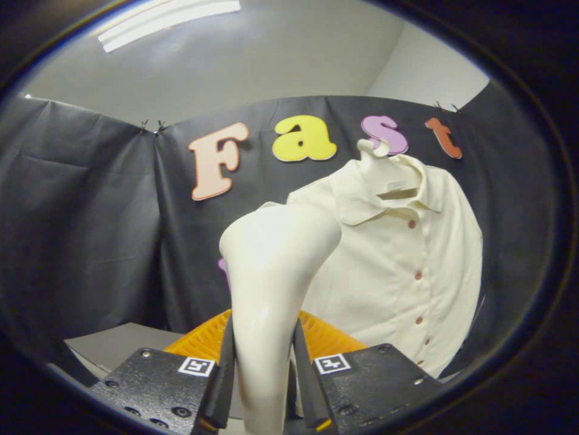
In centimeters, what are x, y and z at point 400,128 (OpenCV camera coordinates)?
(51.1, -45.8, 70.1)

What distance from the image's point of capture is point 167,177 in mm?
686

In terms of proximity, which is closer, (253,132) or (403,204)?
(403,204)

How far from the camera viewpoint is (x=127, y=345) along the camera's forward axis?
201 mm

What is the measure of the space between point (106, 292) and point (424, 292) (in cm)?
83.3

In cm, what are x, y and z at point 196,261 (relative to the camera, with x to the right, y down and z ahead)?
(-32.4, 17.9, 62.6)

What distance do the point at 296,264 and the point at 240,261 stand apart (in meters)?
0.04

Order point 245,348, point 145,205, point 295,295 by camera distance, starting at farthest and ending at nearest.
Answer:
point 145,205
point 295,295
point 245,348

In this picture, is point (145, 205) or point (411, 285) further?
point (145, 205)

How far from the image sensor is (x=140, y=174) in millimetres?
613

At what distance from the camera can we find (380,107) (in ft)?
2.43

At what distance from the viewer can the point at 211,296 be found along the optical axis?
60.3 centimetres

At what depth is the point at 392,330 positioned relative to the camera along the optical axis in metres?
0.23

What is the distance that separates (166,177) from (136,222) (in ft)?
0.81

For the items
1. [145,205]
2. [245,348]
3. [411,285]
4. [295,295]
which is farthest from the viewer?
[145,205]

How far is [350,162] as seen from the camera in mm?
342

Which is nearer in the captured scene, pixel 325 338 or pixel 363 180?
pixel 325 338

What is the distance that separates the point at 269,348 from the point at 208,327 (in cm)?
4.0

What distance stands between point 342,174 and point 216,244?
1.630 feet

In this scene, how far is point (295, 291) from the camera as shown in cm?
11.3

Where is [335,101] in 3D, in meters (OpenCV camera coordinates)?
(0.230, -0.615, 0.756)

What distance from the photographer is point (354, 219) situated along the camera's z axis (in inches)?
11.40

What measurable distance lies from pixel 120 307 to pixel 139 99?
2299 mm
